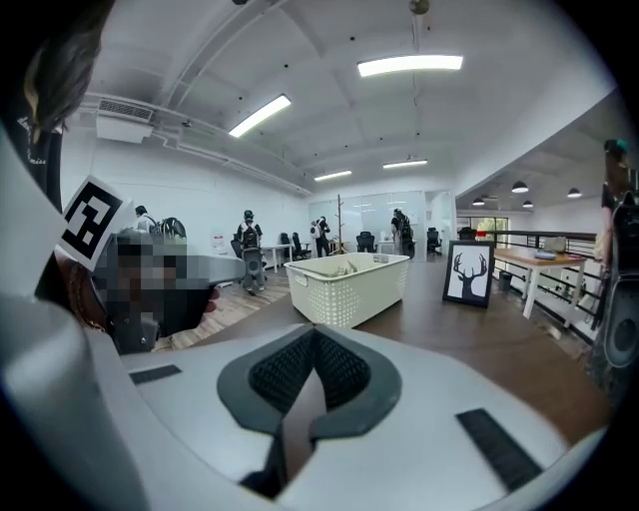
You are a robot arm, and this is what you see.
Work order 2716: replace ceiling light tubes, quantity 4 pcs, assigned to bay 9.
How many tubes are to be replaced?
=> The work order lists 4 pcs to be replaced.
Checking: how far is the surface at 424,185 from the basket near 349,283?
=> 5.56m.
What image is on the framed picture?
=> A black deer head with antlers
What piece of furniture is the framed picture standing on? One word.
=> Table
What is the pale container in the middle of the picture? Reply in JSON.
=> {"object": "basket"}
